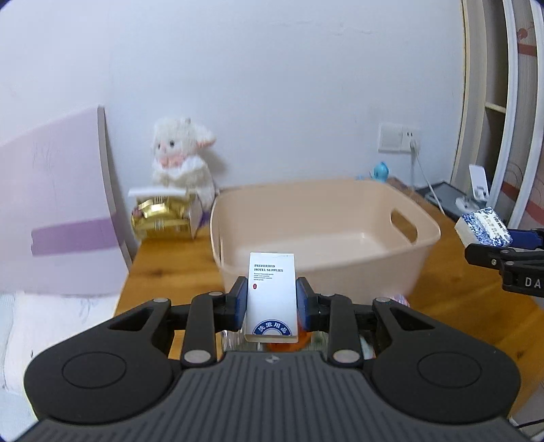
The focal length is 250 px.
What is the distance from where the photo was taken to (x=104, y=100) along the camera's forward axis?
505mm

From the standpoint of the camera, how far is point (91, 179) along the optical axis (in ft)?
1.72

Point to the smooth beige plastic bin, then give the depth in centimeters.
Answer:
[320,235], 46.7 centimeters

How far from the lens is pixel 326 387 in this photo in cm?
4.8

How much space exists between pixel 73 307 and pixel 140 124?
1.971 feet

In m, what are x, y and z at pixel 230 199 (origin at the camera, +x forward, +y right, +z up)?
(0.396, -0.066, 0.034)

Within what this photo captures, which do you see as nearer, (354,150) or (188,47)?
(188,47)

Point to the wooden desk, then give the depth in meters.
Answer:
(452, 299), 0.319 meters

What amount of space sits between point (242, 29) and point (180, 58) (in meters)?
0.17

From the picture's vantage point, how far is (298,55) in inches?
21.75

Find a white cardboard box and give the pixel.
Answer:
(271, 296)

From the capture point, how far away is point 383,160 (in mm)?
747

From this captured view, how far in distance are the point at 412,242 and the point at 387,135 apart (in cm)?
39.9

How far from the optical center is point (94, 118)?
485 mm

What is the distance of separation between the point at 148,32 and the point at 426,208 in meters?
0.85

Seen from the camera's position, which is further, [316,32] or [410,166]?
[410,166]

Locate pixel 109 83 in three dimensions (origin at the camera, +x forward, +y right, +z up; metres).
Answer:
(0.487, -0.421, 0.355)

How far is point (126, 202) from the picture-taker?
0.65 m

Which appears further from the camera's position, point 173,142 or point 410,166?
point 410,166

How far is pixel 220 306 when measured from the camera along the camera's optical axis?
0.10m
